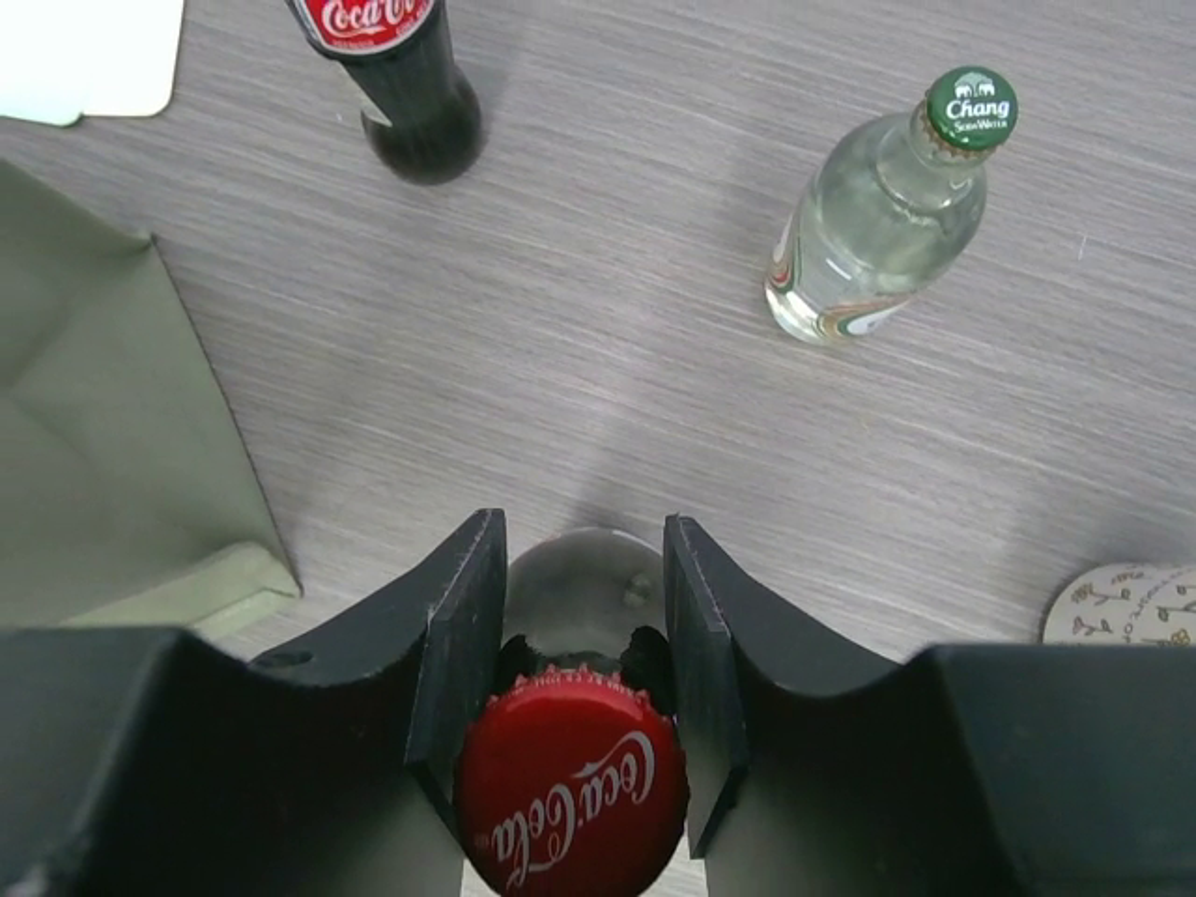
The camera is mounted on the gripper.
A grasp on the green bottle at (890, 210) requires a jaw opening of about 60 mm.
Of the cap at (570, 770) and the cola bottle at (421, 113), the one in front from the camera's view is the cap.
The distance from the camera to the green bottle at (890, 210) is 248 mm.
